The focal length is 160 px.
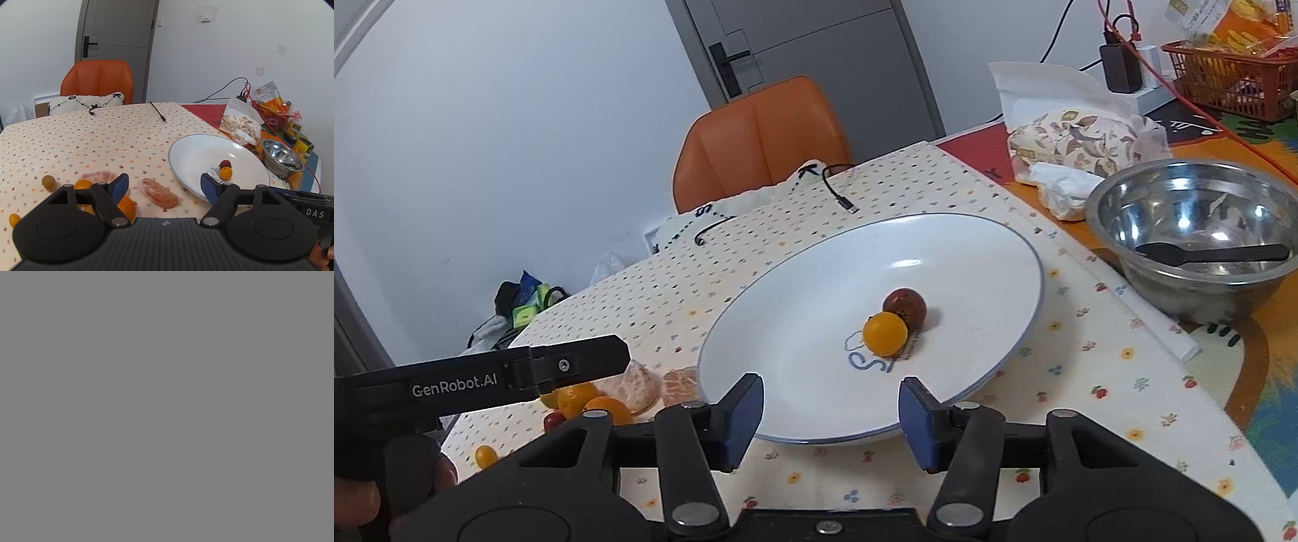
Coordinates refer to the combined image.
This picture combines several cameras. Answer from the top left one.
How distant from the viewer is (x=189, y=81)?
4.115ft

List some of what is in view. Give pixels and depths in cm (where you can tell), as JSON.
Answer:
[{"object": "snack bag", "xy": [240, 125], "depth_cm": 45.3}, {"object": "peeled citrus segment", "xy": [158, 193], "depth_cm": 22.0}, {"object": "orange chair", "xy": [98, 79], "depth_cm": 88.1}, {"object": "small yellow tomato", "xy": [14, 219]}, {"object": "red basket", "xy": [269, 115], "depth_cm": 63.7}, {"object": "white plate", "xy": [194, 154], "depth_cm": 33.4}]

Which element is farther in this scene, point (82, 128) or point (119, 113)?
point (119, 113)

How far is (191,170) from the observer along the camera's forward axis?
0.298m

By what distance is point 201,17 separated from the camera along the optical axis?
0.955 metres

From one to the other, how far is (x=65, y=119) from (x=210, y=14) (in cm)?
121.2

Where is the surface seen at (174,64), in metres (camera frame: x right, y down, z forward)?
(0.088, -0.719, 1.367)

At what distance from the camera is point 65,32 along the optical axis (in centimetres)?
103.9

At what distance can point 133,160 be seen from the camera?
30.8 cm

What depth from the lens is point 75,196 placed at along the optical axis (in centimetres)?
7.5

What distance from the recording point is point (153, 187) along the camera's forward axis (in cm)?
22.7

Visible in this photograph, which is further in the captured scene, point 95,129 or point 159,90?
point 159,90

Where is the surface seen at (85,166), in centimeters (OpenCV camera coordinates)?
(-15.5, 5.2, 26.8)

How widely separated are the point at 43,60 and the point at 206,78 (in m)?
1.596

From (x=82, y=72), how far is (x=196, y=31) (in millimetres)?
945

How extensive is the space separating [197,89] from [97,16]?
131.0 centimetres

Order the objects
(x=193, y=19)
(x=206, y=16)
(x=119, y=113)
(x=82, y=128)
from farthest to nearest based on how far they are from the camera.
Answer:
(x=193, y=19) → (x=206, y=16) → (x=119, y=113) → (x=82, y=128)

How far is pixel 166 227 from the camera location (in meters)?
0.056
